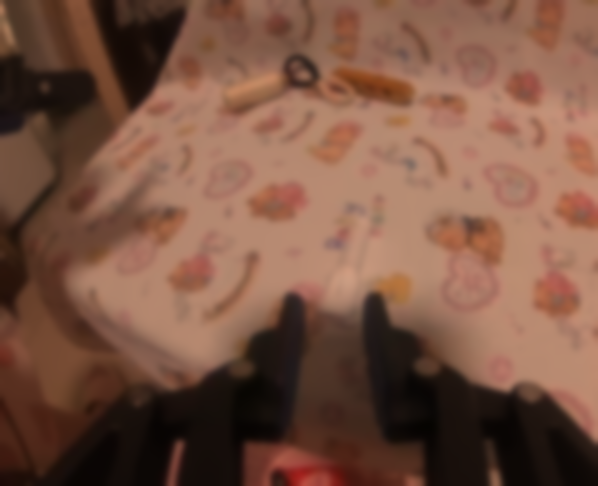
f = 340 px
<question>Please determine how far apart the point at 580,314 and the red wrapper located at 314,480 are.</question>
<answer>45.4 centimeters</answer>
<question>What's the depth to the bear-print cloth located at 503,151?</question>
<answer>17.4 centimeters</answer>
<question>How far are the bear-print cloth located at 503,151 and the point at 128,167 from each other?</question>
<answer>26.9 centimeters</answer>
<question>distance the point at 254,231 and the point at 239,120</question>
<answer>12.3 centimeters</answer>
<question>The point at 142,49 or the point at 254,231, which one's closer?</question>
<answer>the point at 254,231</answer>
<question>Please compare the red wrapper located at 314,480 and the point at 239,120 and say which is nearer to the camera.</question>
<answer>the point at 239,120</answer>
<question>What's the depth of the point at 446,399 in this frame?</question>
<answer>6.4 centimeters</answer>
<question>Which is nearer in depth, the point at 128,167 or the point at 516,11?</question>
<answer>the point at 516,11</answer>
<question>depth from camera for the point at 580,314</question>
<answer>10.4 centimeters</answer>
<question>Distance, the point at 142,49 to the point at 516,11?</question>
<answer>86.2 centimeters</answer>
